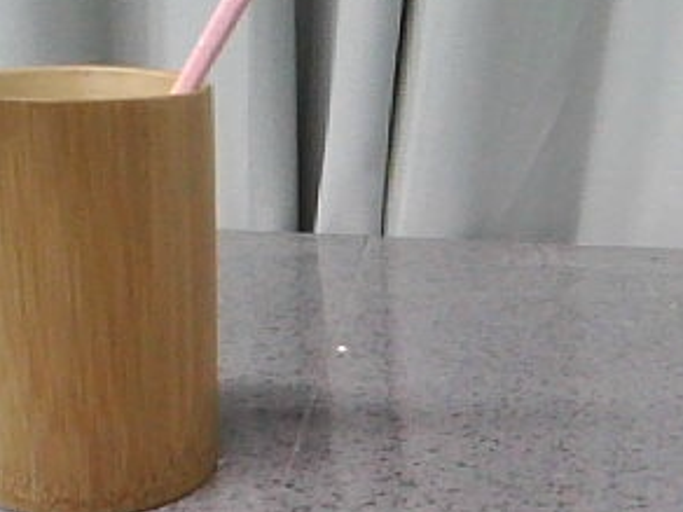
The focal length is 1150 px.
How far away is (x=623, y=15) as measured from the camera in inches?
26.84

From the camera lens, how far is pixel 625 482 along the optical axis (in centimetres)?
38.1

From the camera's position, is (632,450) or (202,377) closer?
(202,377)

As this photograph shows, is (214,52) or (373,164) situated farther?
(373,164)

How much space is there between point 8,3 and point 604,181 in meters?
0.368

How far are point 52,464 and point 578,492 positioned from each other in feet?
0.551

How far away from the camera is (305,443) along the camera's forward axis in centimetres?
40.6

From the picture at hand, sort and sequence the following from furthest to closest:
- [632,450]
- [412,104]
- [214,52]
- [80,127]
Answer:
[412,104]
[632,450]
[214,52]
[80,127]

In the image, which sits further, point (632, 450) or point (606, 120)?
point (606, 120)

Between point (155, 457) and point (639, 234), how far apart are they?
0.437 meters

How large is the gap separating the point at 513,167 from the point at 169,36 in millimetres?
220

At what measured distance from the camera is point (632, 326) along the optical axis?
0.539 meters

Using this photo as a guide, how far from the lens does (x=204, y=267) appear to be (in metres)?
0.356

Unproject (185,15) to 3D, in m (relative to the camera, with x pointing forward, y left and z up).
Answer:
(0.687, 0.091, 0.140)

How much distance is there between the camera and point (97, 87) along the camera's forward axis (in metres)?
0.389

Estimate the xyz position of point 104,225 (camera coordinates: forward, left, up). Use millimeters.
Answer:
(325, 66, 8)

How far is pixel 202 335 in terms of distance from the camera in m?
0.362

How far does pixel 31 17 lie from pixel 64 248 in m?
0.400

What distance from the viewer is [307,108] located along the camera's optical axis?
70.6 cm

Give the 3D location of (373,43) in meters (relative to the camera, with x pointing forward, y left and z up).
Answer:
(0.669, -0.018, 0.121)

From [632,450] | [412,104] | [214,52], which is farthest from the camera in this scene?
[412,104]

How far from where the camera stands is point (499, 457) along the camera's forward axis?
1.307 ft

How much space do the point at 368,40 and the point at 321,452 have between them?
1.085 ft
